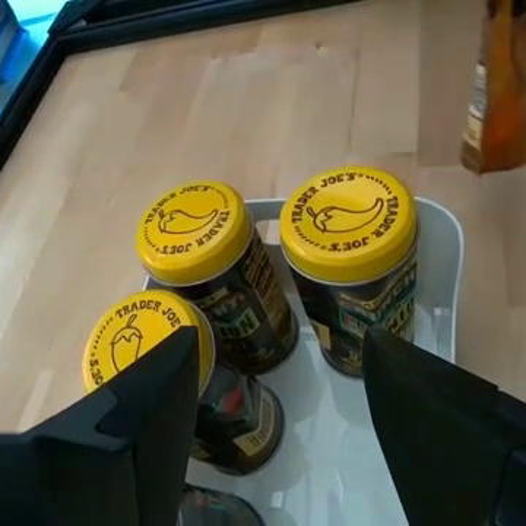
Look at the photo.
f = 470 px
* **the white tray depth (from camera) (millimetres):** 224
* **the yellow lid at (349,211) aperture needed (millimetres):** 46
